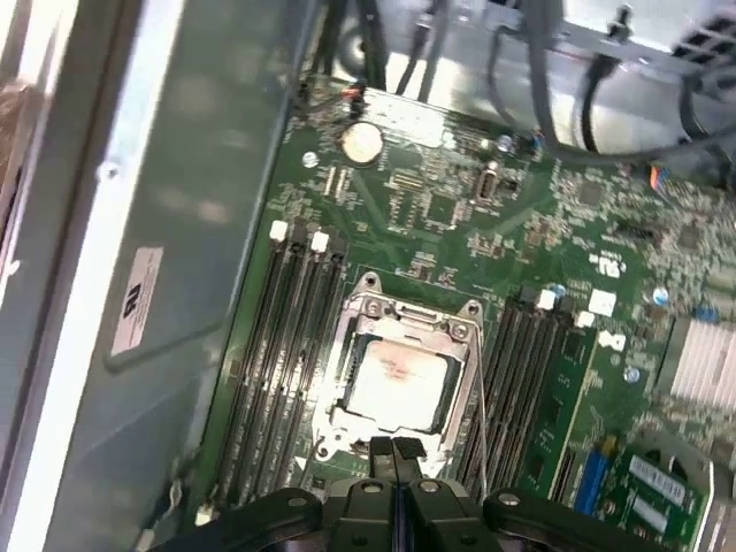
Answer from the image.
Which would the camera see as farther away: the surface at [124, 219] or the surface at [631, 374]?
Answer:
surface at [631, 374]
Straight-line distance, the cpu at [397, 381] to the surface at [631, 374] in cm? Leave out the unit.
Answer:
12.7
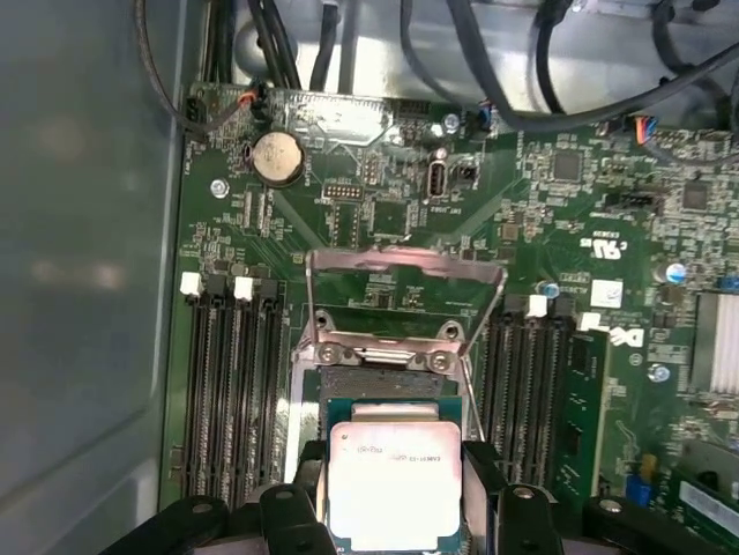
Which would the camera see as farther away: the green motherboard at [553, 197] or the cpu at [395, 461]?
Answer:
green motherboard
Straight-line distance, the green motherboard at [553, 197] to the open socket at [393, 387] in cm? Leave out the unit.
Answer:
10.7
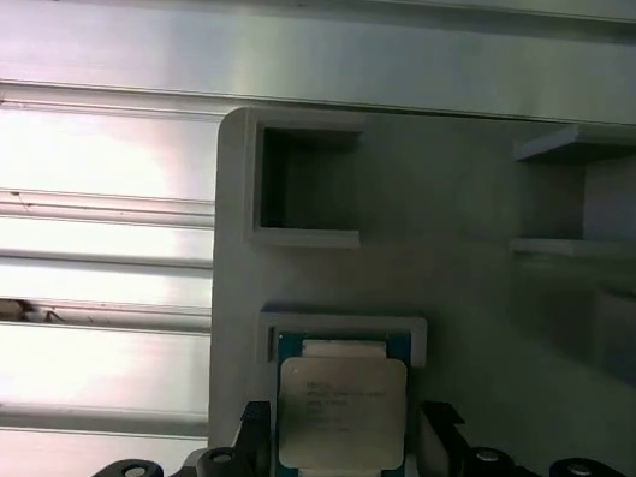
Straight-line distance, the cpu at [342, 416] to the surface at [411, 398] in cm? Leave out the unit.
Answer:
2.9
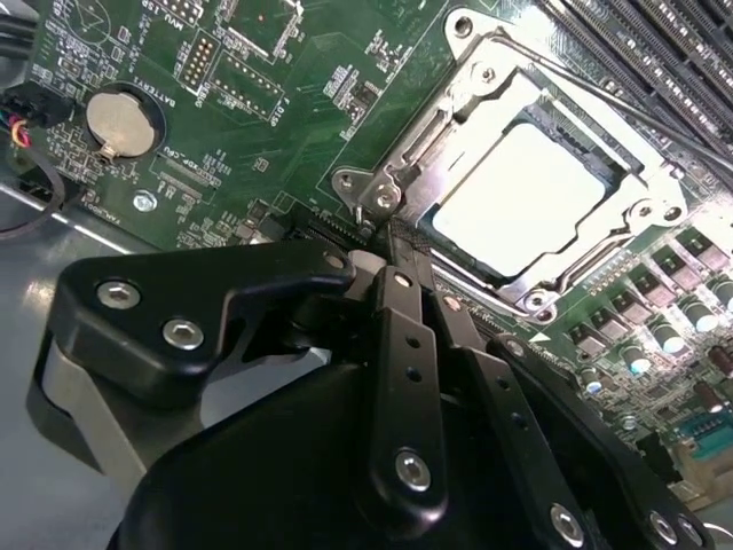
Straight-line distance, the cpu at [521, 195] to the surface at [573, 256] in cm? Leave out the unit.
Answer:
3.3
